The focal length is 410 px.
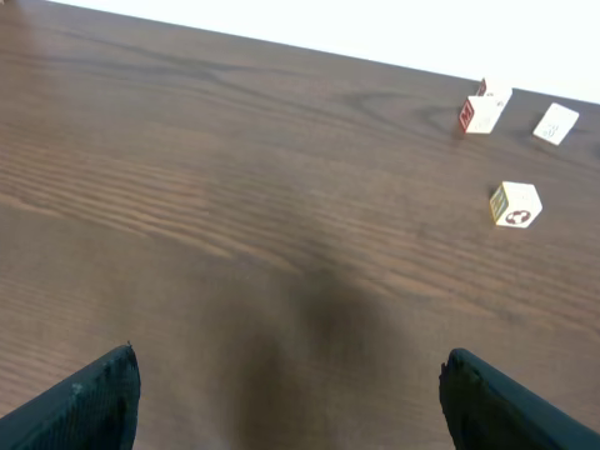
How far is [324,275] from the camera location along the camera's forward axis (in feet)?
1.122

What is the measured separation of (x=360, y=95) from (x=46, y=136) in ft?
1.167

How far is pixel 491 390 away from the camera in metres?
0.074

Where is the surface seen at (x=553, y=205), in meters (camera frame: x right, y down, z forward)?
(0.255, -0.020, 0.411)

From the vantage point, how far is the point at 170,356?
291mm

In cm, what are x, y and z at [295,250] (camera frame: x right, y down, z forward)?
(-0.4, 2.2, 35.5)

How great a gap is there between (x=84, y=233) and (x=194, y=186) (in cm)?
10.5

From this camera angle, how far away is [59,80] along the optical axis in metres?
0.478

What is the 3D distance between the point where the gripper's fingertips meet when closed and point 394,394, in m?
0.222

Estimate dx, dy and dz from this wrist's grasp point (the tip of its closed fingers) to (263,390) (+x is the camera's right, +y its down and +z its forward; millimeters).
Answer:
(-23, 82, 187)

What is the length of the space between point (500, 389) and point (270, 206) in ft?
1.047

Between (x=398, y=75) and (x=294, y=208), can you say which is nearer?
(x=294, y=208)

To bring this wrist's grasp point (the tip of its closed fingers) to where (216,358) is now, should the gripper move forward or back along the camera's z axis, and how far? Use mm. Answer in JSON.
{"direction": "forward", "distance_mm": 198}

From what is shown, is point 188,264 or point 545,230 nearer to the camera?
point 188,264

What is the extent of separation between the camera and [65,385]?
7.1 cm

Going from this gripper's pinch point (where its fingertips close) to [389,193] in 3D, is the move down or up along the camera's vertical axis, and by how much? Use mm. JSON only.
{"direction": "up", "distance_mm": 65}

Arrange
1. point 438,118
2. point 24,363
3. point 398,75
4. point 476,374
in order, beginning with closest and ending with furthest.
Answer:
point 476,374 < point 24,363 < point 438,118 < point 398,75

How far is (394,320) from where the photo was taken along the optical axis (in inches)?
12.69

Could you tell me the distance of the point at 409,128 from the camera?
1.538 ft

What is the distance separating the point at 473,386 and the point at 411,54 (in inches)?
20.68

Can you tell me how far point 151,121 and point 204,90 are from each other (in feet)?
0.261

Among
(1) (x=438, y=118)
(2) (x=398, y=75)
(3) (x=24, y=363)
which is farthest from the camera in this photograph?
(2) (x=398, y=75)

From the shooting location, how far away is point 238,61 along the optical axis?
1.725 feet

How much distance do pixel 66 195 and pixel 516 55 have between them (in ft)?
1.742

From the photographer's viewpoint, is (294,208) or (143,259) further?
(294,208)

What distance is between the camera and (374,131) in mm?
460

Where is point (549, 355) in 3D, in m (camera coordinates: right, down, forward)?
(0.192, 0.101, 0.314)
